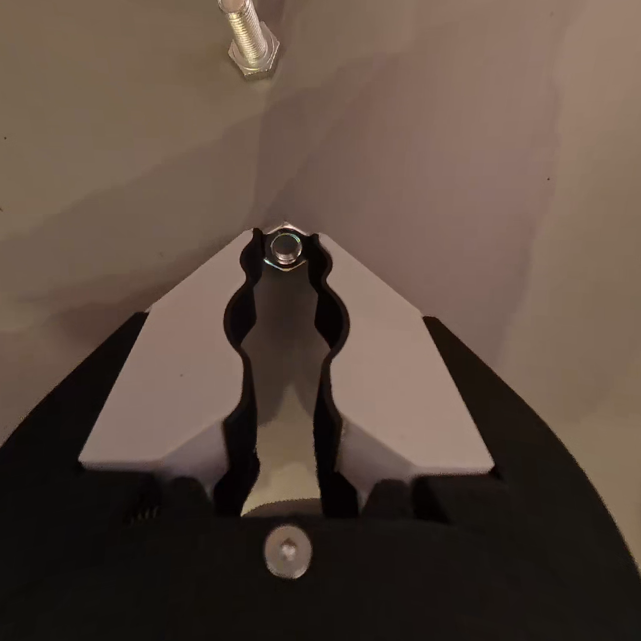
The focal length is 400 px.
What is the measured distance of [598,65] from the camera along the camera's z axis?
0.137 meters

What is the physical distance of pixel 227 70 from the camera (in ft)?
0.451

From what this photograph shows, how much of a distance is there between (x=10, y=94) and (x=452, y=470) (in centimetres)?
19.7

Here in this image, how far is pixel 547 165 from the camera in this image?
0.477 feet

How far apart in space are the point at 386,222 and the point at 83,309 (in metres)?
0.130

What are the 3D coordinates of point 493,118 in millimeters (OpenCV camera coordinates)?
(61, -74, 141)

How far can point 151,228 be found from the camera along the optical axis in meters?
0.152

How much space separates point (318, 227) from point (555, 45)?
10.2cm

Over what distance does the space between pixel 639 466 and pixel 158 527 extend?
0.188m

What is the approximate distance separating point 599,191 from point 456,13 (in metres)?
0.081

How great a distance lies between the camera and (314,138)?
5.65 inches

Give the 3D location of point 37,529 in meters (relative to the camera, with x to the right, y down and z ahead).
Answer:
(-0.039, 0.028, 0.055)

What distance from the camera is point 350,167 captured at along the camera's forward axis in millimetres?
146

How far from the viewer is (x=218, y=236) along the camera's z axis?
0.153m

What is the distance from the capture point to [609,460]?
173 millimetres

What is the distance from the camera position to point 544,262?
0.505ft

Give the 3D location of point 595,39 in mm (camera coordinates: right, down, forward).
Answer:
(93, -97, 135)
